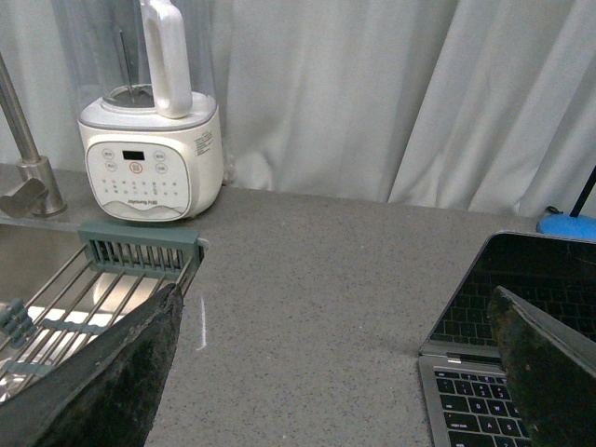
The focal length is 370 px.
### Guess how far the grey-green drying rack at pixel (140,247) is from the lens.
61.6 cm

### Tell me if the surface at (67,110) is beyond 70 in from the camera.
no

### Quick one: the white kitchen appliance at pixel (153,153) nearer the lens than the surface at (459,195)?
yes

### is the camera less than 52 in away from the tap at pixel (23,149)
yes

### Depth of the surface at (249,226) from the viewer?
63.6 cm

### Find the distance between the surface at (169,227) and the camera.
61.6 cm

